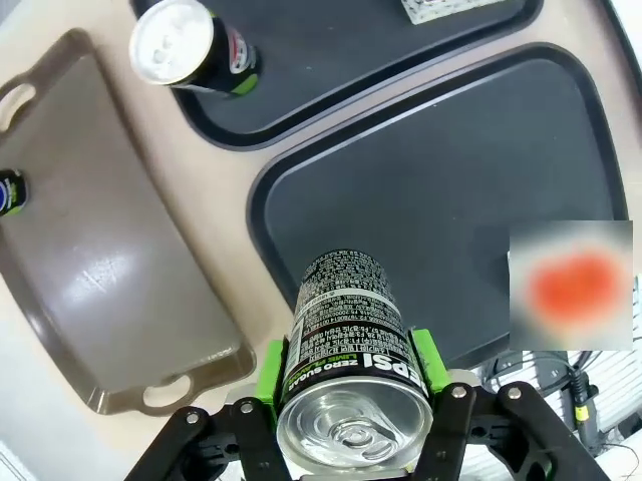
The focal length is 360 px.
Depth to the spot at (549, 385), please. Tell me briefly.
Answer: Around 20.7 inches.
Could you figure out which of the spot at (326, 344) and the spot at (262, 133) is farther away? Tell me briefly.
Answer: The spot at (262, 133) lies farther out.
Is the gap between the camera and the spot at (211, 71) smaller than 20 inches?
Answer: yes
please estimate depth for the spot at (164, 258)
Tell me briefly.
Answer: 13.0 inches from the camera.
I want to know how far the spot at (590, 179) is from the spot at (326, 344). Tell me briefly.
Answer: I get 12.6 inches.
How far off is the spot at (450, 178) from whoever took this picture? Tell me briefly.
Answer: The camera is 11.5 inches from the spot at (450, 178).
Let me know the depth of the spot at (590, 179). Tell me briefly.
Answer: Maybe 11.0 inches.
